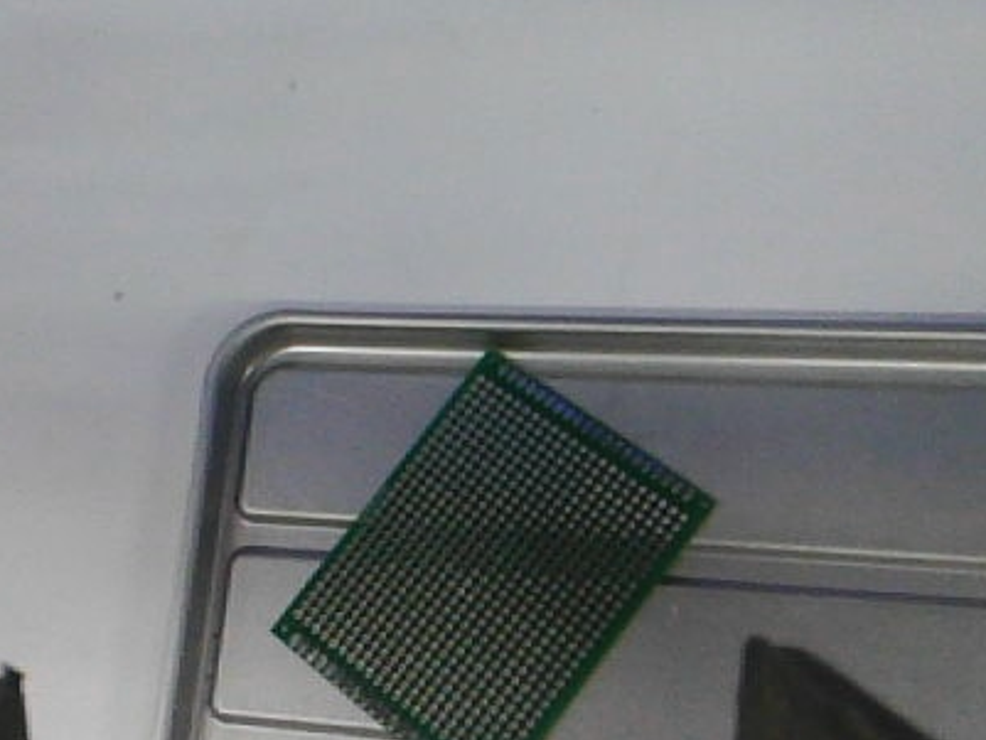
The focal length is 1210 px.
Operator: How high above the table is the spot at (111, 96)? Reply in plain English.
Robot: It's 0.000 meters up.
